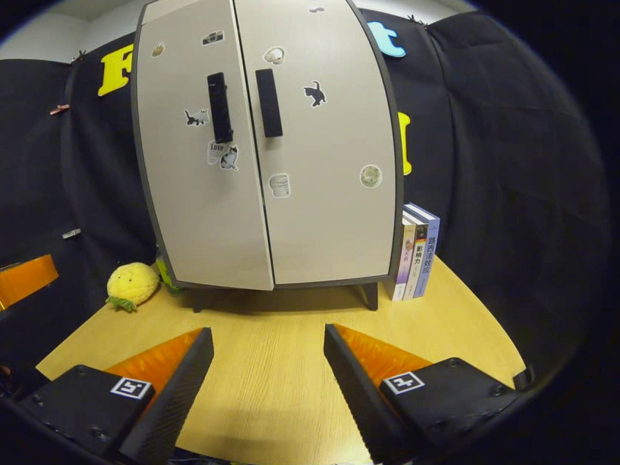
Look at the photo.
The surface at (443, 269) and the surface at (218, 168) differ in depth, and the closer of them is the surface at (218, 168).
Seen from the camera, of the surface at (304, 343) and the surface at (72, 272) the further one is the surface at (72, 272).
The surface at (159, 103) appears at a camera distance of 0.31 meters.
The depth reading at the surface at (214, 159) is 0.35 meters.
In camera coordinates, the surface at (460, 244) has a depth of 0.94 meters.
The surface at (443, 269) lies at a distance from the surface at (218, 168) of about 0.73 meters.
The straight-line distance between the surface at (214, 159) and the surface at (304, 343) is 0.45 meters.
